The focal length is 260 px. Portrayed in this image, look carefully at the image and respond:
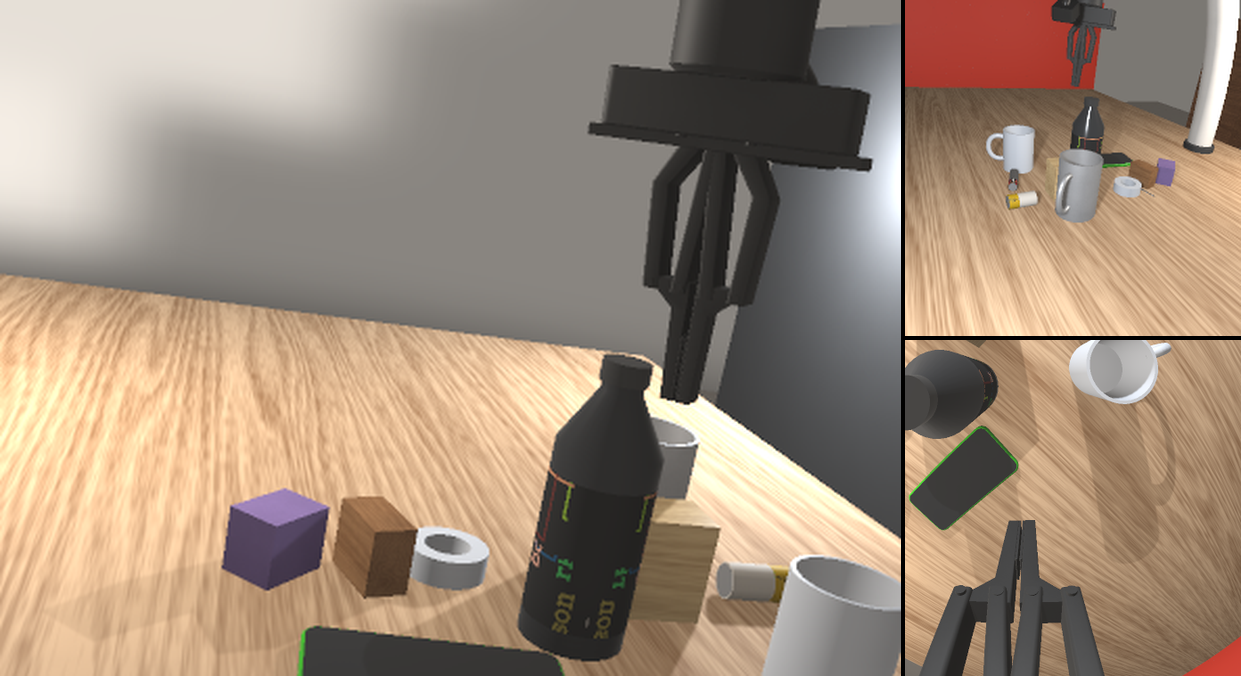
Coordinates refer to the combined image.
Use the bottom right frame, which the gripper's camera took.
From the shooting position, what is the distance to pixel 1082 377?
0.220m

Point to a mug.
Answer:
(1117,366)

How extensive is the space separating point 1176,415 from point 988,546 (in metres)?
0.319

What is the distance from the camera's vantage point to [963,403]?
0.149 m

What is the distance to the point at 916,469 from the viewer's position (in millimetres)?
293

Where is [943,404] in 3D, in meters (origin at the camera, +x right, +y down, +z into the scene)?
(-0.075, -0.061, 0.133)

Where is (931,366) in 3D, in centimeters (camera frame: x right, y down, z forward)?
(-8.4, -8.6, 12.7)

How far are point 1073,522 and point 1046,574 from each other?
10.2 centimetres

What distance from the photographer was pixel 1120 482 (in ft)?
1.151

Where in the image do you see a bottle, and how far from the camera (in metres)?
(951, 390), 0.135 metres

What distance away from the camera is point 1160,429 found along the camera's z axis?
32.4cm

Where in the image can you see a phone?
(964,478)

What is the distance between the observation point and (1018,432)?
29.7cm

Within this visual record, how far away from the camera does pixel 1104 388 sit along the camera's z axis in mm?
285

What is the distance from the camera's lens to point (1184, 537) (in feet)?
1.380
